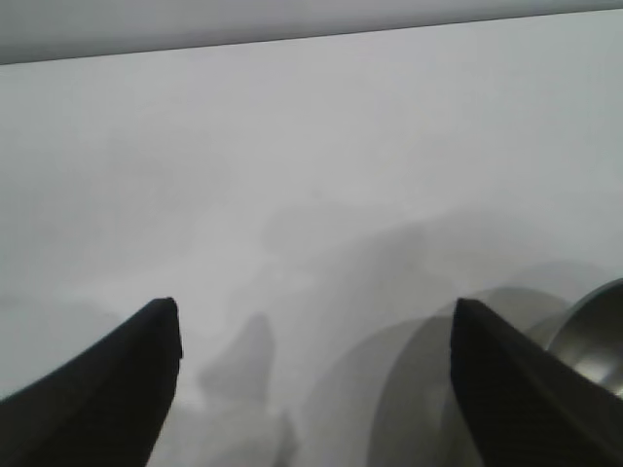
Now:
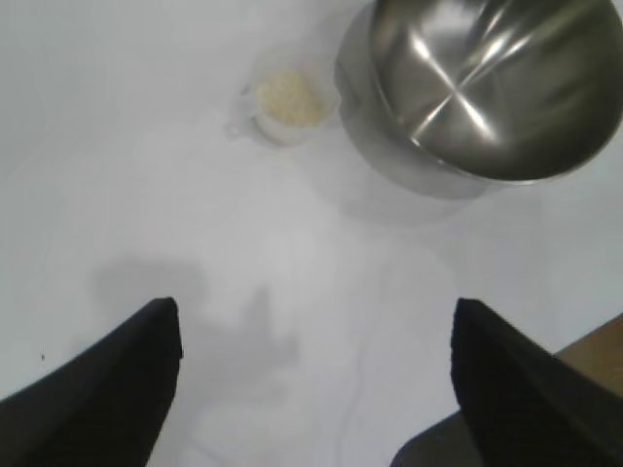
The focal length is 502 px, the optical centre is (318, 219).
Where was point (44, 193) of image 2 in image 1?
out of view
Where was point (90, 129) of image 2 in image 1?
out of view
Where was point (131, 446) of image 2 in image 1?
on the gripper
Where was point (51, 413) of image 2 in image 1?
on the gripper
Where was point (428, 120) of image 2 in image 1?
out of view
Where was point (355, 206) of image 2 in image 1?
out of view
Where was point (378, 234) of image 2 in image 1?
out of view
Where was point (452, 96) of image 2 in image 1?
out of view
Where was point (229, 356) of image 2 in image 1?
out of view
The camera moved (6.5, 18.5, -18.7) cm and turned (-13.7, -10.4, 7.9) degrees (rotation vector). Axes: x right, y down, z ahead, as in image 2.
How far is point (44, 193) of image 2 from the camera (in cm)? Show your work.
In image 1: out of view, so can't triangulate
Depth by eye ≈ 39.2 cm
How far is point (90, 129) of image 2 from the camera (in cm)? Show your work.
In image 1: out of view, so can't triangulate
Depth by eye ≈ 40.3 cm
